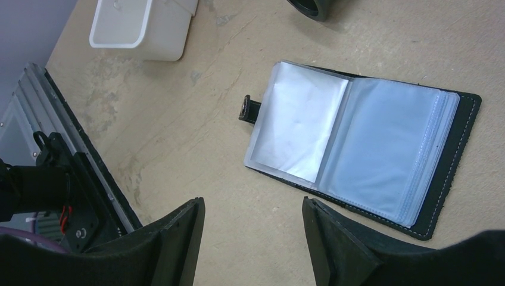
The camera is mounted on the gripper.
teleop here, will the card holder at 392,144 fit between the pads at 5 cm open? -> no
How far from the camera would you say the black cover at 420,232 is in centimeters? -> 17.5
Work out how long the card holder at 392,144 is. [centimeters] -> 14.9
